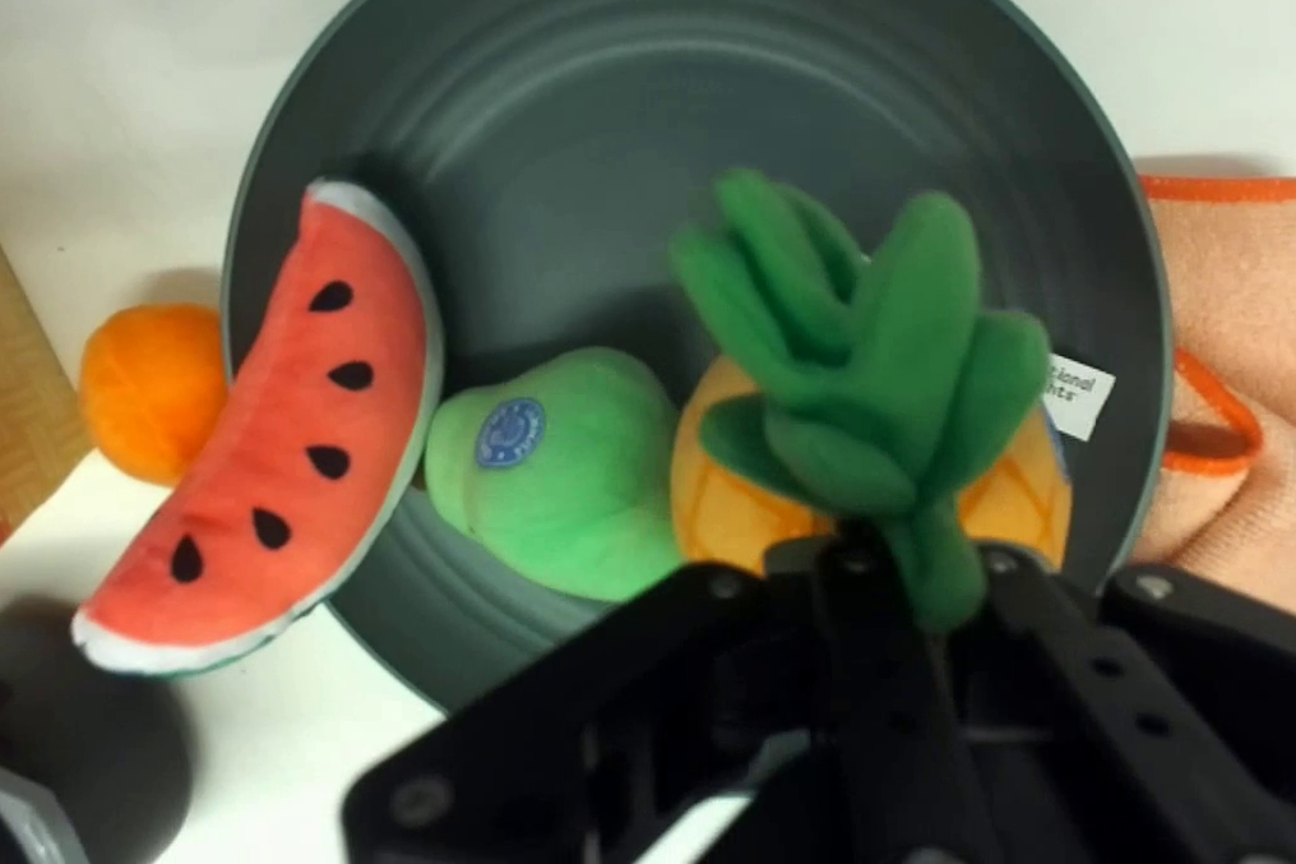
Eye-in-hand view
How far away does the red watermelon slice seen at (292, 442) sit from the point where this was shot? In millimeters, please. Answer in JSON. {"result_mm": 236}
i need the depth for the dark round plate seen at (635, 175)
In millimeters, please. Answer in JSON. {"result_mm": 254}
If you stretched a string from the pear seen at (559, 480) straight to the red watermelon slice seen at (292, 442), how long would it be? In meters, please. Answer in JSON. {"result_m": 0.07}
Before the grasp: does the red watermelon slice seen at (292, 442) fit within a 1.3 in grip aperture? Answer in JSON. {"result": false}
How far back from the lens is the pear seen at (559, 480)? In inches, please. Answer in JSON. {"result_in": 9}
